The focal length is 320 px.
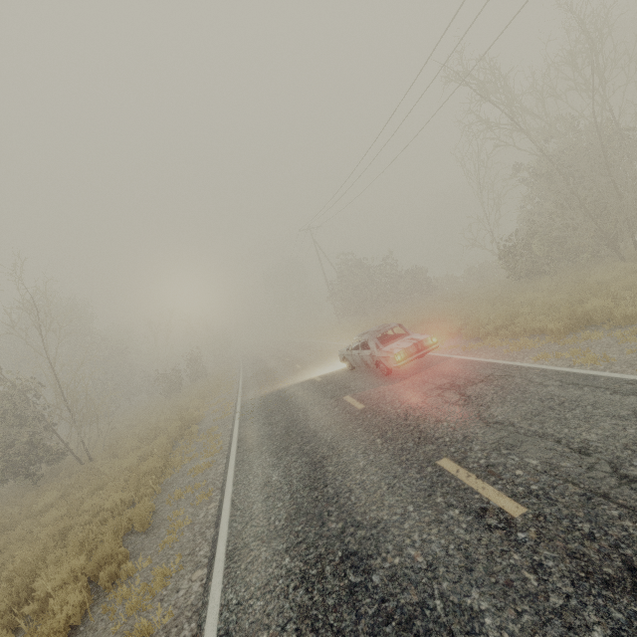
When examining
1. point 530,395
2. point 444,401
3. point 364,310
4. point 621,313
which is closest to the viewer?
point 530,395

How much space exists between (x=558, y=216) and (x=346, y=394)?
15.2m

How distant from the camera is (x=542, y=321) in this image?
30.8ft

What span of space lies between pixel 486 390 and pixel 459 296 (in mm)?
16045

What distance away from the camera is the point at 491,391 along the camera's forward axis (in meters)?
6.62

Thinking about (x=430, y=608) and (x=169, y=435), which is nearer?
(x=430, y=608)

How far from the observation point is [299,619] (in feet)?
10.9

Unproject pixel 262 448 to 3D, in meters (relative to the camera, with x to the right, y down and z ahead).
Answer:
(-1.49, 3.44, 8.44)

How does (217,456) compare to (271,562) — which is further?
(217,456)

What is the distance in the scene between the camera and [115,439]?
58.3ft

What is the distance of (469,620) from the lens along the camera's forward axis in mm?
2684

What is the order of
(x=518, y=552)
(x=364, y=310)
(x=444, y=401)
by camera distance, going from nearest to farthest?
1. (x=518, y=552)
2. (x=444, y=401)
3. (x=364, y=310)

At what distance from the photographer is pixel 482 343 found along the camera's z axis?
10477 mm

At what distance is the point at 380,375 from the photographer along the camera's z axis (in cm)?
1062

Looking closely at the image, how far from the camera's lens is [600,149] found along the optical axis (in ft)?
47.4

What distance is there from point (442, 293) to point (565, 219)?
40.3 feet

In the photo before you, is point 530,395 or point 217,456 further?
point 217,456

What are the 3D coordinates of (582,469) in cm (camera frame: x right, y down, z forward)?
(312, 178, 376)

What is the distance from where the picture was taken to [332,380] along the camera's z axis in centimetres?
1231

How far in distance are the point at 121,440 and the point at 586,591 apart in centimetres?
1907

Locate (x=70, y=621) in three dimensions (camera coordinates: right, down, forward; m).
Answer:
(-3.73, 4.56, 4.79)
